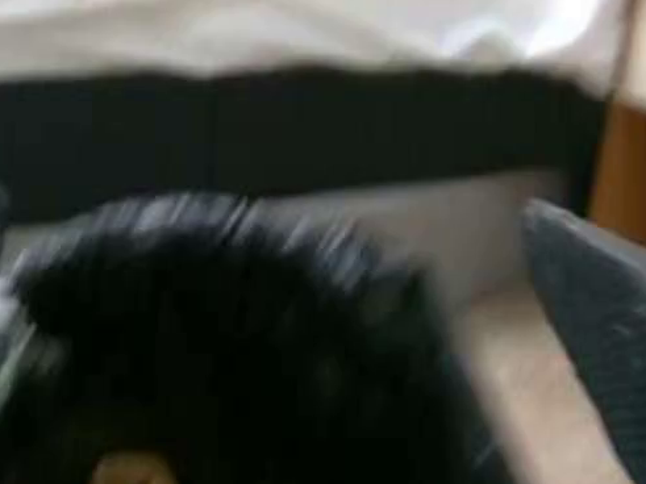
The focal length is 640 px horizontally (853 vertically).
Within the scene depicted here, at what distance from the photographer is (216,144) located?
0.76m

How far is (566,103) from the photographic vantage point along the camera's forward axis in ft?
3.49

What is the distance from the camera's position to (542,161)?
1078mm

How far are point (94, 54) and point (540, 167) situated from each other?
0.73 meters

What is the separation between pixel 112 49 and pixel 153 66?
0.155 ft

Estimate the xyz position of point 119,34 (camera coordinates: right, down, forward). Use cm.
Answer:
(-20.4, -15.6, 62.0)

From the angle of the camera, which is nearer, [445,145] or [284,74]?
[284,74]

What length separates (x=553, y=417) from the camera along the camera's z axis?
0.87 meters

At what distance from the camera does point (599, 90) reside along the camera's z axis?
3.500 ft

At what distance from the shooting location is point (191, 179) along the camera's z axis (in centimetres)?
75.1

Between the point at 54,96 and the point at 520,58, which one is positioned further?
the point at 520,58

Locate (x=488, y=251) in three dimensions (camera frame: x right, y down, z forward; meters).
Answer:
(0.259, 0.012, 1.088)

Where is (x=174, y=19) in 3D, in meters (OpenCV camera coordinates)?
(-0.155, -0.174, 0.651)

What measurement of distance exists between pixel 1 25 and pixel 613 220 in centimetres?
97.0

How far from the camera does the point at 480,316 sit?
3.555 ft

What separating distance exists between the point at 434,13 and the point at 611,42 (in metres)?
0.34

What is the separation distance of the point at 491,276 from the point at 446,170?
0.714 feet

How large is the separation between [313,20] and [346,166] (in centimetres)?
17.2

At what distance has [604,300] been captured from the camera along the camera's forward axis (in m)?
0.11

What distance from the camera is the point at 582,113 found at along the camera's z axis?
1.09 m

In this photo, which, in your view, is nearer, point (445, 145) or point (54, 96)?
point (54, 96)
